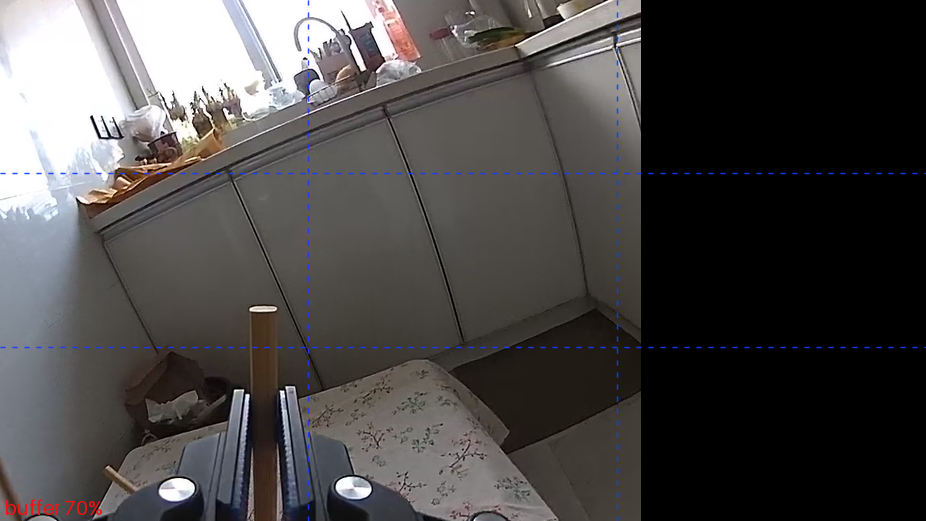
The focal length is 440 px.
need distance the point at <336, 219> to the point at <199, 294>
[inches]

15.4 in.

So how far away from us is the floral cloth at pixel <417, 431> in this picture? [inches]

20.9 in.

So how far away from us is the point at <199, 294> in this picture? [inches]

42.8 in.

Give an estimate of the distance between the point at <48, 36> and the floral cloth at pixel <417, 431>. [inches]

58.1 in.

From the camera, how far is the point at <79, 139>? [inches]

44.0 in.

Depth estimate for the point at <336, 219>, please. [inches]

40.8 in.

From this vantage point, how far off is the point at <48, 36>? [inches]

42.7 in.

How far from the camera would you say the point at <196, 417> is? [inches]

33.1 in.

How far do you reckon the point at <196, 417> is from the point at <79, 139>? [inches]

34.0 in.

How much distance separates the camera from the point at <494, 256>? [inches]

41.4 in.

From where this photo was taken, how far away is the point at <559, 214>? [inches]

40.1 in.

